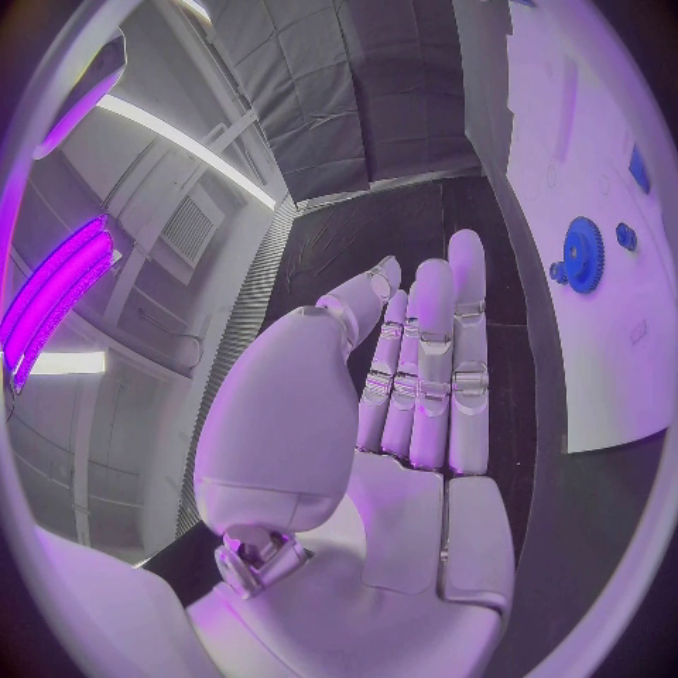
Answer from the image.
- farther target (point (171,331), point (319,290)): point (171,331)
- farther target (point (389,136), point (194,204)): point (194,204)
- farther target (point (185,326), point (414,245)): point (185,326)
- line length point (370,125) to point (414,245): 24.9 inches
- point (370,125) range from camera: 32.3 inches
